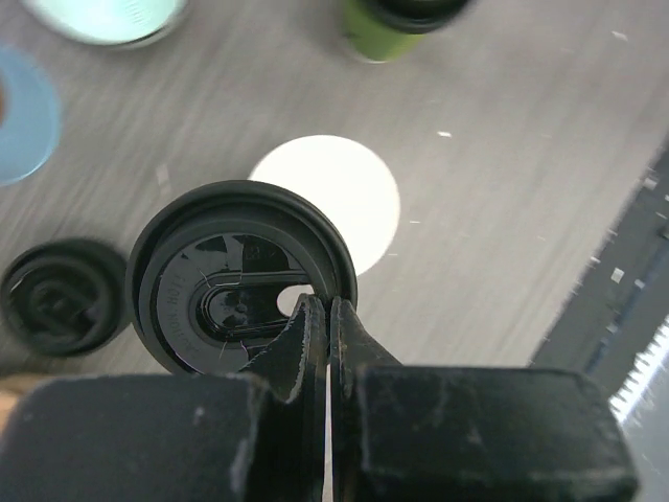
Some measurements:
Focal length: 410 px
- closest to lens, the black lid @ (225, 276) or the spot at pixel (633, 440): The black lid @ (225, 276).
- farther one between the spot at pixel (107, 227) and the spot at pixel (175, 457): The spot at pixel (107, 227).
- the spot at pixel (121, 439)/the spot at pixel (416, 281) farther from lens: The spot at pixel (416, 281).
- the spot at pixel (131, 179) camera depth: 0.328 m.
- measured depth of the spot at pixel (499, 23): 0.351 m.
